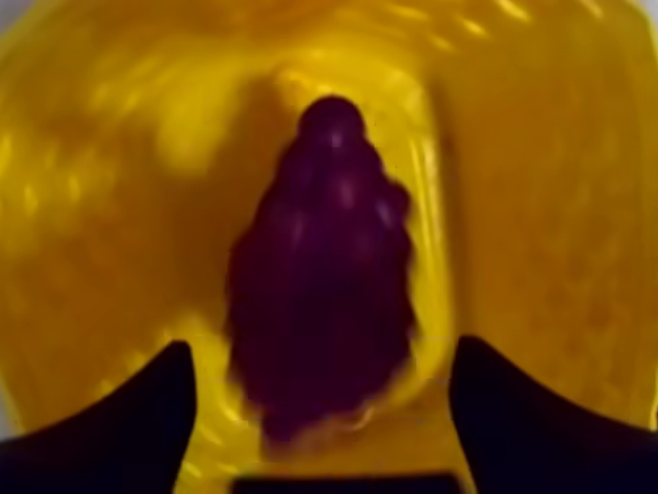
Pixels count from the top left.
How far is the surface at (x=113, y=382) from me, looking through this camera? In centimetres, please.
The camera is 17.2 cm from the surface at (x=113, y=382).

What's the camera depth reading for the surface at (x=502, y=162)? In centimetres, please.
18.6 cm.

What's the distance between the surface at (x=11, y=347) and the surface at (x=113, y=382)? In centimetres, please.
Close to 5.7 cm.

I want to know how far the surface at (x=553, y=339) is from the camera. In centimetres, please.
The camera is 17.5 cm from the surface at (x=553, y=339).

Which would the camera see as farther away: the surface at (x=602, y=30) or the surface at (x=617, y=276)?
I think the surface at (x=617, y=276).

